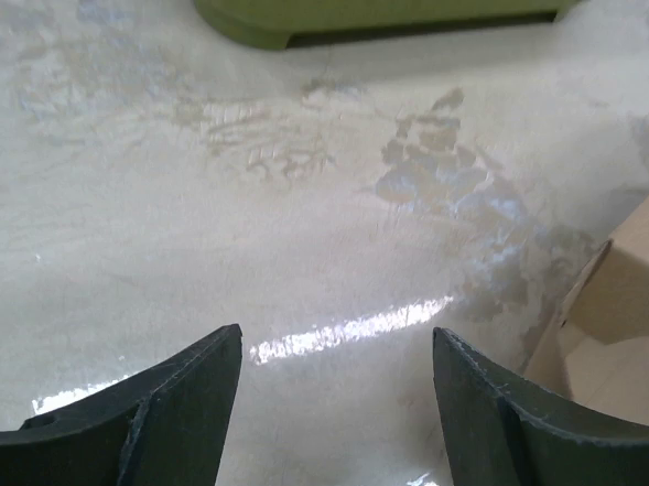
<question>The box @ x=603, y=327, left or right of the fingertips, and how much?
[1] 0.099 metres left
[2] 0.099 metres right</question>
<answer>2</answer>
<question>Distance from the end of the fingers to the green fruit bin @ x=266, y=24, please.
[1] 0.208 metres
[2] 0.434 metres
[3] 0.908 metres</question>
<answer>1</answer>
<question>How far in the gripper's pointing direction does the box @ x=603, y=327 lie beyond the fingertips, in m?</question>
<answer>0.008 metres</answer>
